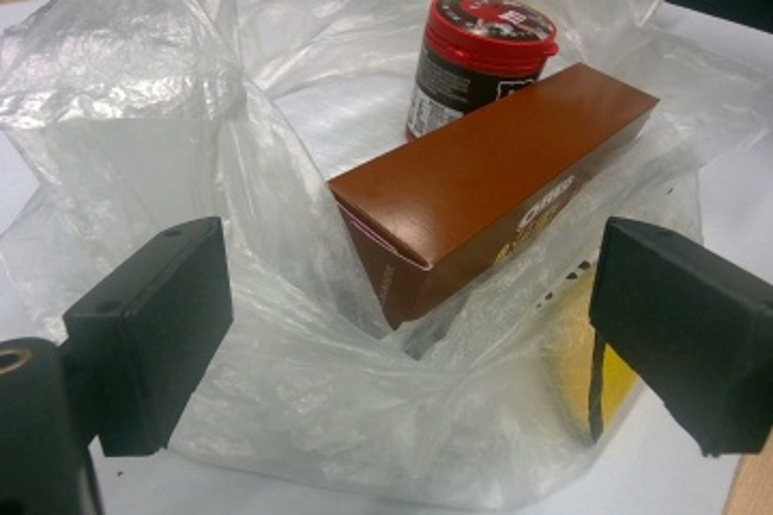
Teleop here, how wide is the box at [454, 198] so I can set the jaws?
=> Around 5.7 centimetres
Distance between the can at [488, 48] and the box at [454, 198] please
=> Around 9.6 centimetres
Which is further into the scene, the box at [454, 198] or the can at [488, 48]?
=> The can
